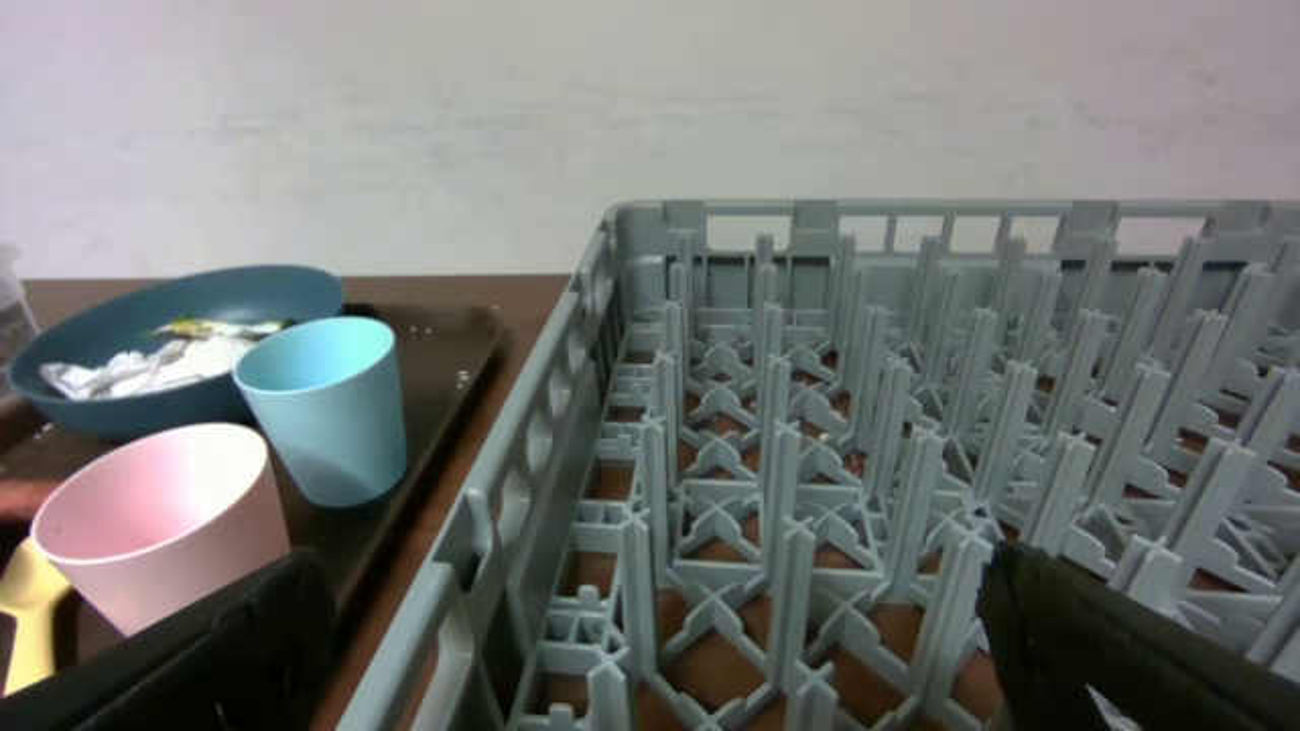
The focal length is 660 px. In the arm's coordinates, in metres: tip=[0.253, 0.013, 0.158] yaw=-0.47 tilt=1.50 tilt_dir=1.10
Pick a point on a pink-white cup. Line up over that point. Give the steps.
Pink-white cup: at (159, 514)
Spot straight below the gripper: below the image
Offset right in the image ≈ -0.212 m
Offset up in the image ≈ 0.142 m
Image right, in the arm's axes = (cos(yaw), sin(yaw)) = (cos(-0.47), sin(-0.47)) = (0.892, -0.453)
Image up, in the arm's axes = (-sin(yaw), cos(yaw)) = (0.453, 0.892)
Move = offset right × image right + offset up × image up = -0.212 × (0.892, -0.453) + 0.142 × (0.453, 0.892) = (-0.125, 0.223) m
Goal = tip + move = (0.253, 0.013) + (-0.125, 0.223) = (0.128, 0.236) m
Distance to move = √((-0.125)² + 0.223²) = 0.256 m
Already lined up (within 0.02 m)? 0.256 ≥ 0.02, so no
